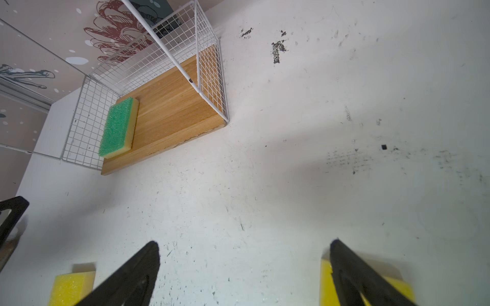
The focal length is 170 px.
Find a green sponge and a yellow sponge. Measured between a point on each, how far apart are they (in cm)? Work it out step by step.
Green sponge: at (116, 142), depth: about 33.3 cm
Yellow sponge: at (74, 285), depth: about 28.0 cm
Difference in the image plane: about 22.2 cm
Depth difference = 33.3 - 28.0 = 5.3 cm
Straight-line distance = sqrt(difference in the image plane^2 + depth difference^2) = sqrt(22.2^2 + 5.3^2) = 22.8 cm
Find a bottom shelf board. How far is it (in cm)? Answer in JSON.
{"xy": [176, 116], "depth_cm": 32.2}
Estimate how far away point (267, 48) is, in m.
0.31
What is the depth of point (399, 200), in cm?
17.3
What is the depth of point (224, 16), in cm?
39.2
